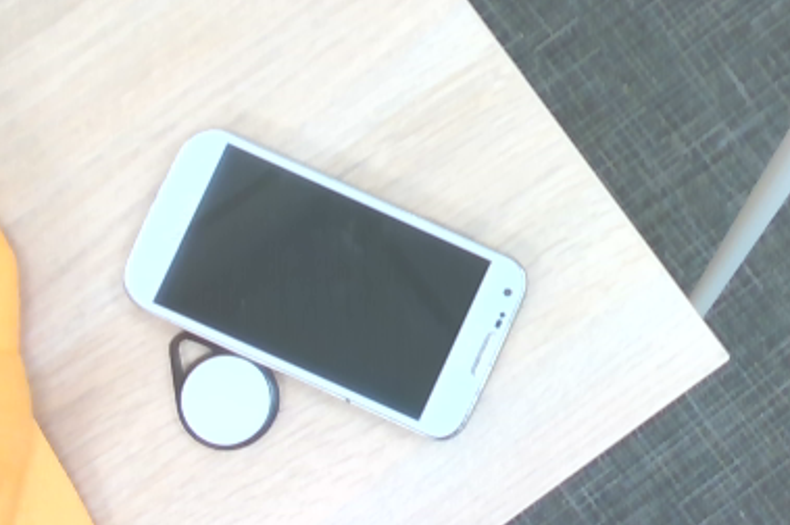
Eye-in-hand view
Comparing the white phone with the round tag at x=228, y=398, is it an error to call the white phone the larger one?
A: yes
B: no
B
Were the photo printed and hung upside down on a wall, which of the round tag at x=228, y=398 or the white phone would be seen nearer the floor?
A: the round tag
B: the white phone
B
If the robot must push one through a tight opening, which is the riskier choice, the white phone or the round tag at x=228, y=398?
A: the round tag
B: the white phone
B
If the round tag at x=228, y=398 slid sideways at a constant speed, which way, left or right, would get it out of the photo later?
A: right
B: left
A
